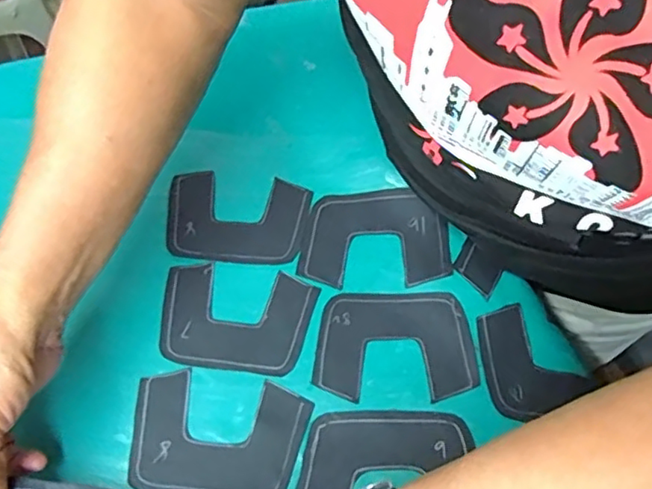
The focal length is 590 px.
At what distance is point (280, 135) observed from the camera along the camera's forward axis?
19.28 inches

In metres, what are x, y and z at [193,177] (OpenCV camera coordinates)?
(-0.101, -0.050, 0.460)

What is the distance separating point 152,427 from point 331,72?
1.031 ft

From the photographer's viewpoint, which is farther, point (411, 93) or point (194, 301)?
point (194, 301)

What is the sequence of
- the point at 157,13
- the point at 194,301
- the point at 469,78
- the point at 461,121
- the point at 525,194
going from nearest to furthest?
1. the point at 469,78
2. the point at 461,121
3. the point at 525,194
4. the point at 157,13
5. the point at 194,301

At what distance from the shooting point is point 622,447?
0.753ft

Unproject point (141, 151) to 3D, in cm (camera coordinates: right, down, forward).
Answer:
(-10.1, -5.0, 32.9)

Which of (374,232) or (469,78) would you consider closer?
(469,78)

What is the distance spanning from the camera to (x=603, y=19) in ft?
0.63

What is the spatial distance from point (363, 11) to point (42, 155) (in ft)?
0.60

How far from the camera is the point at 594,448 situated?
9.23 inches

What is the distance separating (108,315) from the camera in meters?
0.40

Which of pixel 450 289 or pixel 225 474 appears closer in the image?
pixel 225 474

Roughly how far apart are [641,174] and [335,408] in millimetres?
230

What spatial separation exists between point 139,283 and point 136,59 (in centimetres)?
15.8

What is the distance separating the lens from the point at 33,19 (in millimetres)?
904

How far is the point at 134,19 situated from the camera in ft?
1.04

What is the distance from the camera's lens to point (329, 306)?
0.41 m

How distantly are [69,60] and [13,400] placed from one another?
0.17 metres

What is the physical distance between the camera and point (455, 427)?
1.173 ft

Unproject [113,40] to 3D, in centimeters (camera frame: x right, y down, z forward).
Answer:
(-10.8, -10.2, 31.0)

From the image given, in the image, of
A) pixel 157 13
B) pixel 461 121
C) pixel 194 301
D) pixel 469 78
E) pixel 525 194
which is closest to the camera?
pixel 469 78

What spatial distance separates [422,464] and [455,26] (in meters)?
0.25
